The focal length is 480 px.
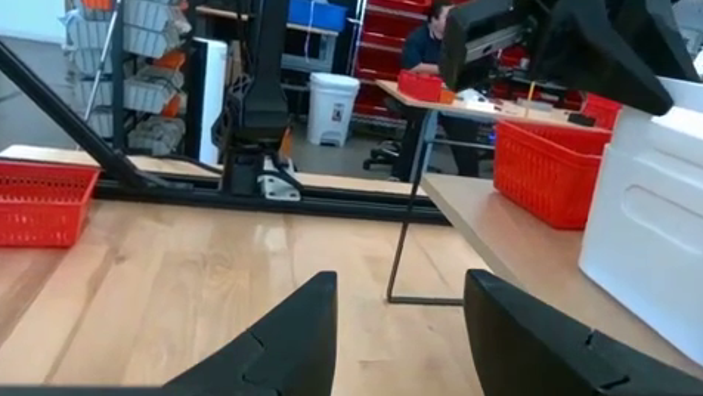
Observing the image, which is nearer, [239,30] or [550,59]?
[550,59]

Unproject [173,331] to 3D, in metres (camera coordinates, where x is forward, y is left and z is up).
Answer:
(0.408, 0.153, -0.115)

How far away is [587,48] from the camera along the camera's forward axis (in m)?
0.27

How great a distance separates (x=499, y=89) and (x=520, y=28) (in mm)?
3430

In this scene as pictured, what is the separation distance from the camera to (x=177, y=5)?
8.873 ft

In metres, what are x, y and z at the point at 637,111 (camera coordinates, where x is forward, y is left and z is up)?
(0.261, -0.157, 0.047)

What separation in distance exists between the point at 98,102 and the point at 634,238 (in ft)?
9.04

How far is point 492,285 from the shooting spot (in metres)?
0.09

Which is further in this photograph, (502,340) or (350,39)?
(350,39)

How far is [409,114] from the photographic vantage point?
3.02 metres

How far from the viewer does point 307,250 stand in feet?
1.93

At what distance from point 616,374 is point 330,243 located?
56.1 cm

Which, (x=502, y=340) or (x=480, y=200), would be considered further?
(x=480, y=200)

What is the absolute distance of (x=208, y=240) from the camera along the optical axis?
57.0 cm

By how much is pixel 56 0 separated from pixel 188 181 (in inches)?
176.72

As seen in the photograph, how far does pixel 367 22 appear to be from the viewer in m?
3.77

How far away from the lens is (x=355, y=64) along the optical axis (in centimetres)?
382.5

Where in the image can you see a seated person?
[436,36]
